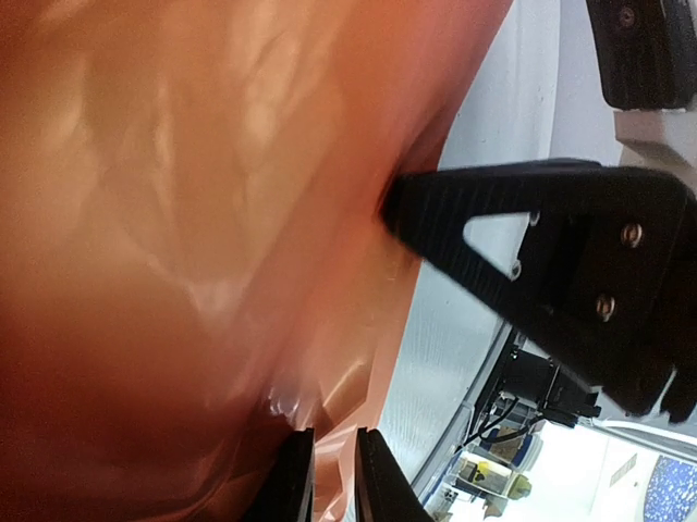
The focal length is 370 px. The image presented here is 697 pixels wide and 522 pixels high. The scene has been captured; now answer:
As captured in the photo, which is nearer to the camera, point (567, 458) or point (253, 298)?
point (253, 298)

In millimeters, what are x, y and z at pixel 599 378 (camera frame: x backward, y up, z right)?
(-80, -34, 71)

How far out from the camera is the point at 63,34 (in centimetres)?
3.1

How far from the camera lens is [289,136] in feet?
0.211

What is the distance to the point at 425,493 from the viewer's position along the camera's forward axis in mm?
315

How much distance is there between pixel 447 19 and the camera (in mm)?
96

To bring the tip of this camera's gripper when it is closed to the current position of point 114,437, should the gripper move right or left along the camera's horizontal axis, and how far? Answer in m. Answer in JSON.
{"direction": "left", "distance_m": 0.039}

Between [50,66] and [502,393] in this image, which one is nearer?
[50,66]

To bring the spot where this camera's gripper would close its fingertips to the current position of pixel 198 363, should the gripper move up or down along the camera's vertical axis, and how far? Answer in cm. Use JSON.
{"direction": "up", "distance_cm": 3.2}

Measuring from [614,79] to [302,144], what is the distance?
119mm

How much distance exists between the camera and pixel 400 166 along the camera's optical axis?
10.1 centimetres

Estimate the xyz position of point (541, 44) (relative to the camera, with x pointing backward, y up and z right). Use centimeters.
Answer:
(-24.2, 17.4, 16.8)

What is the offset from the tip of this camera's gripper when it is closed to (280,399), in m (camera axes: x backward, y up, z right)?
(0.009, 0.016, -0.015)

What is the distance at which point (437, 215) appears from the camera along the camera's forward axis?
0.093m

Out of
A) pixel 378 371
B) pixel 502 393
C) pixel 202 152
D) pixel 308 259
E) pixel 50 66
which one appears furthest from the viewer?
pixel 502 393

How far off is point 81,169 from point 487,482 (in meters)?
0.918

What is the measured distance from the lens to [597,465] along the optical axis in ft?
10.910

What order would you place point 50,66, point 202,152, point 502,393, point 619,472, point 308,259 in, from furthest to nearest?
point 619,472 → point 502,393 → point 308,259 → point 202,152 → point 50,66

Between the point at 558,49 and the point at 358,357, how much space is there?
0.422 meters

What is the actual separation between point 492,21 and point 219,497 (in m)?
0.195

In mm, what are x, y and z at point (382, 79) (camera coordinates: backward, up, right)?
(-80, 41, 10)

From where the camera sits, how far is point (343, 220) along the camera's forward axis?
8.5cm

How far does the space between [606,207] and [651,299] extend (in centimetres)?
2.8

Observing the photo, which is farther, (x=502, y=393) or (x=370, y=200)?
(x=502, y=393)

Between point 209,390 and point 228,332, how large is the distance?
0.043 feet

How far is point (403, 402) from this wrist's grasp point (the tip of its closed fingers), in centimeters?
8.9

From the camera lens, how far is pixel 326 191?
0.077m
